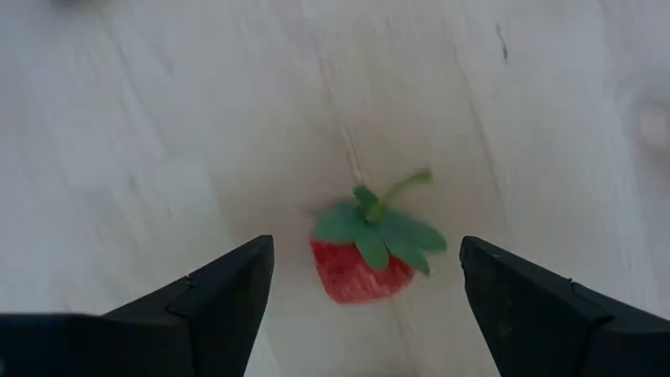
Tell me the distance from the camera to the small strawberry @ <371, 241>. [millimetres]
100 millimetres.
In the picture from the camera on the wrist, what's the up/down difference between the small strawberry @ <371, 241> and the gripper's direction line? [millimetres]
Up by 8 millimetres.
